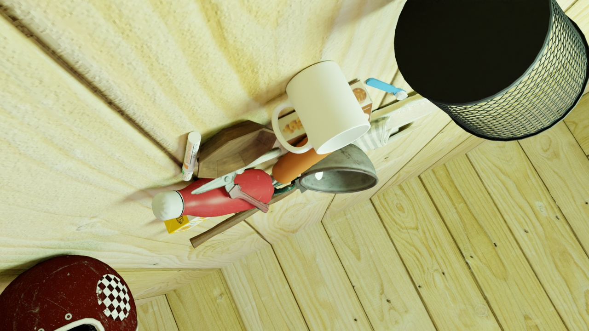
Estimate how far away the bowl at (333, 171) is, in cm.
78.6
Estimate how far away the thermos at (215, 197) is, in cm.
72.6
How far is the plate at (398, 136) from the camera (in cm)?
107.9
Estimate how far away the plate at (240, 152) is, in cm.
60.5
